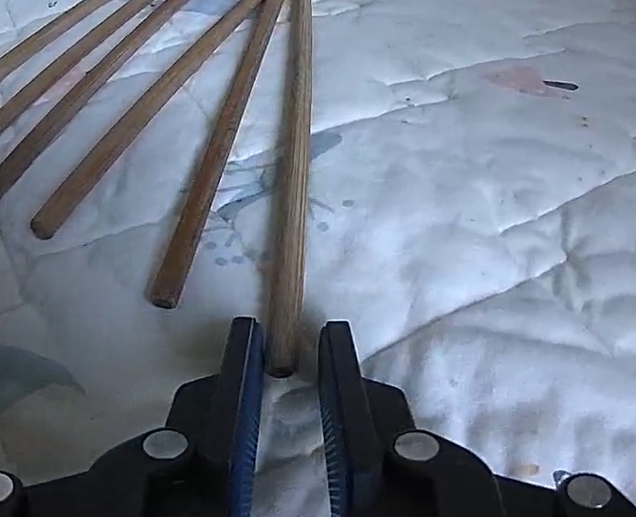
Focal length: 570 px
Distance from point [184, 178] to point [595, 456]? (in centimeters) Tell me briefly. My estimate is 13.3cm.
Am I right that point [398, 91] is closer to the camera than point [225, 400], or not? No
Is the distance from the camera to point [521, 396] smaller than the distance from the camera to point [64, 497]? No
How much farther from the camera is point [635, 79] than point [595, 456]? (in centimeters) Tell me briefly. Close to 10.0cm.
How far is point [184, 178] from where the picture was taken? (in centimeters) Tell me briefly. Somewhere near 16.3cm.
If you stretched a string from point [225, 400] straight to point [521, 396], how long would it be? (in centimeters) Tell me briefly. Approximately 6.7cm.
